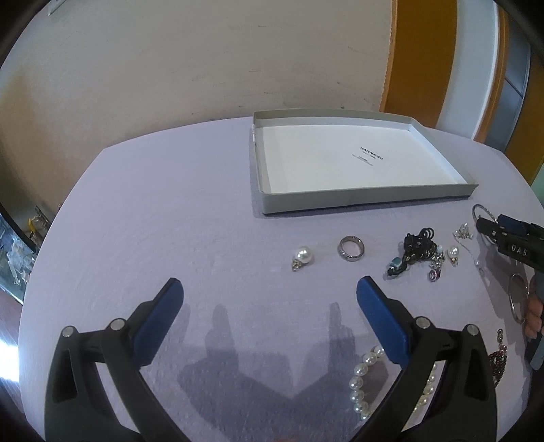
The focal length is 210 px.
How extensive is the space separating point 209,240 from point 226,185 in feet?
0.24

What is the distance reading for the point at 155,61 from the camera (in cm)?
24.2

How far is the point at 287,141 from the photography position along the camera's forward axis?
0.27 m

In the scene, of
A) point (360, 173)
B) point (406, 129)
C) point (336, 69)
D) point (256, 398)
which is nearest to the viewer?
point (256, 398)

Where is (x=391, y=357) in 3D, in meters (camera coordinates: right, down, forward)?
(0.050, 0.056, 0.064)

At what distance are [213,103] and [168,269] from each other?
31.2 cm

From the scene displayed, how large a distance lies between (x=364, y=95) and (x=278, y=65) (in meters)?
0.17

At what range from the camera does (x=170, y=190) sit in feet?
0.73

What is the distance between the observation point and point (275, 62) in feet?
0.91

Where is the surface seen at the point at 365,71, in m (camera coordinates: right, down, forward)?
(0.174, -0.280, 0.281)

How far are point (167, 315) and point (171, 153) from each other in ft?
0.87

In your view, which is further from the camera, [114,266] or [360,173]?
[360,173]

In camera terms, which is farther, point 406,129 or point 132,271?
point 406,129

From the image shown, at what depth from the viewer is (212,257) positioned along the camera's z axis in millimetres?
168

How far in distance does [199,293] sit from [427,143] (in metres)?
0.40

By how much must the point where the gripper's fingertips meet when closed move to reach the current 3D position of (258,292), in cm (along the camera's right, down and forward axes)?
(-0.9, 1.6, 1.7)

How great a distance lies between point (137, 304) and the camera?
0.14 m

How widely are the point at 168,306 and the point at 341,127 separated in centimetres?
33.4

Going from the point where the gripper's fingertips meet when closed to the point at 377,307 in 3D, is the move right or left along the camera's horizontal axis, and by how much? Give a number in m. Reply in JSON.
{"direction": "right", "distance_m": 0.050}

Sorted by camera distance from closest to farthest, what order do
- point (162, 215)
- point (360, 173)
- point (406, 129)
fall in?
1. point (162, 215)
2. point (360, 173)
3. point (406, 129)

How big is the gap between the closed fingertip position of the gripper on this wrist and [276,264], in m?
0.03

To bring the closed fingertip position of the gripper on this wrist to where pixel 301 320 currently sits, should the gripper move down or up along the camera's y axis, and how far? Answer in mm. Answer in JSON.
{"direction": "down", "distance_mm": 33}

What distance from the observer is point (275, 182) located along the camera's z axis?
219 mm

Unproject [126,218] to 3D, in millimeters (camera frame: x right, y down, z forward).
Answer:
(-167, -6, 200)

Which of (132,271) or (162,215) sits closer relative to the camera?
(132,271)

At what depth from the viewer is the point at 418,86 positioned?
0.27 m

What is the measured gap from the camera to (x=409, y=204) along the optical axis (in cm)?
19.6
